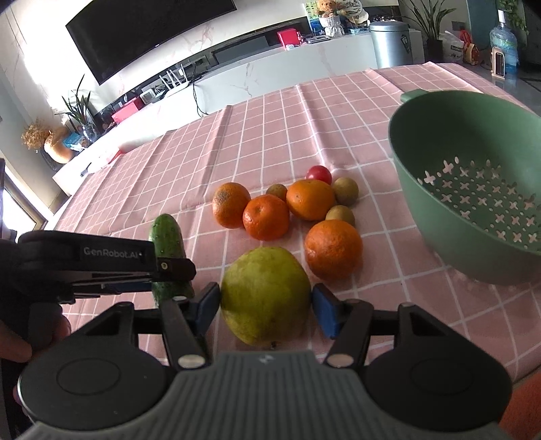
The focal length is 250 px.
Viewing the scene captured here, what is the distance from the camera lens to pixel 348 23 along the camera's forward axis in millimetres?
1261

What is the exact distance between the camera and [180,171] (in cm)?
40.7

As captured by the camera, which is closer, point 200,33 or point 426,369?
point 426,369

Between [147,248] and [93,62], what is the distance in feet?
7.121

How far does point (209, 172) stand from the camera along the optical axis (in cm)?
36.3

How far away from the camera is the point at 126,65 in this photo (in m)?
1.403

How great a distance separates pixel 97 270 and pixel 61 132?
258.8 cm

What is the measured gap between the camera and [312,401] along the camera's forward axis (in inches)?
1.66

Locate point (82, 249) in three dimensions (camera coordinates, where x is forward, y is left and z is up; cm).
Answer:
(9.4, 8.4, -1.0)

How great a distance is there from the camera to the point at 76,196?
1.959ft

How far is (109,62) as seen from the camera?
134.8cm

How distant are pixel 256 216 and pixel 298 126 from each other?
0.219 meters

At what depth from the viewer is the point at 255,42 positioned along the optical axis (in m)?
1.501

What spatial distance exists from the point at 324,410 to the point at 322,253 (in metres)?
0.138

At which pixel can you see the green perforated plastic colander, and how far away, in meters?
(473, 189), 0.190 meters

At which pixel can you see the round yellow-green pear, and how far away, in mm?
(265, 292), 116 mm

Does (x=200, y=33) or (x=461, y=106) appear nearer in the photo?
(x=461, y=106)

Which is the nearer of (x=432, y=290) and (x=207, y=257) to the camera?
(x=432, y=290)

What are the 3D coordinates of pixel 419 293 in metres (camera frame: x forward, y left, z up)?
(0.159, -0.113, -0.048)
